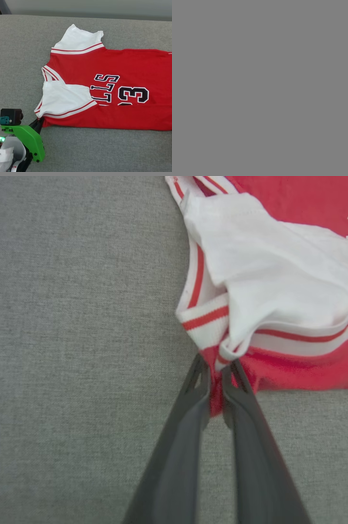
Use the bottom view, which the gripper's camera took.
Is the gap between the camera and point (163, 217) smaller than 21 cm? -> yes
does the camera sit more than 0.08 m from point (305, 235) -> yes
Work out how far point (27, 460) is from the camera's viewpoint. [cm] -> 13.1 cm
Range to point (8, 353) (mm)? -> 142 mm
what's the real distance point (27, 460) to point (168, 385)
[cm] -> 8.1 cm
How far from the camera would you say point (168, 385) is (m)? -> 0.141 m
